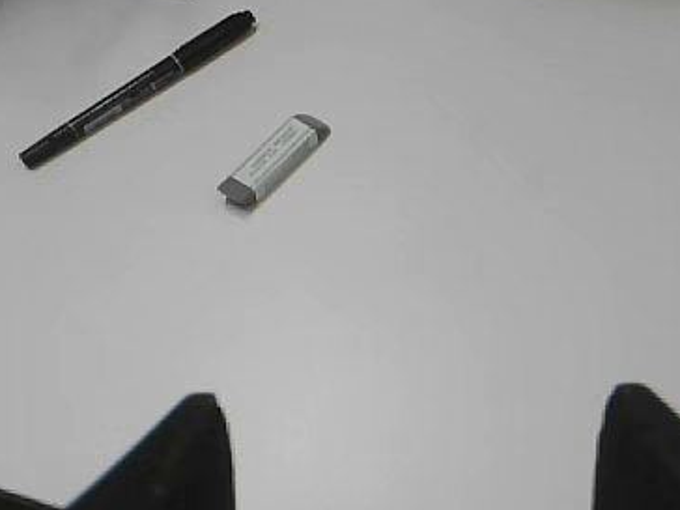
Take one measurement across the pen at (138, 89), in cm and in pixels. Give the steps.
True size: about 13.8 cm
Edge pixels: (23, 163), (253, 16)
Size in the image = sqrt((253 - 23)^2 + (163 - 16)^2) = 273 px
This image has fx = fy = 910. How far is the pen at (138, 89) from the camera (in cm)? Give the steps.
Distance = focal length * true size / size in the image = 910 * 13.8 / 273 = 46.0 cm
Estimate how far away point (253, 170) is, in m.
0.43
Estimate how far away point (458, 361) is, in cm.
38.3
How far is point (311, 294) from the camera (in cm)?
40.2
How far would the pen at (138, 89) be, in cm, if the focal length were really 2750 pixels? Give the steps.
Distance = focal length * true size / size in the image = 2750 * 13.8 / 273 = 139.0 cm
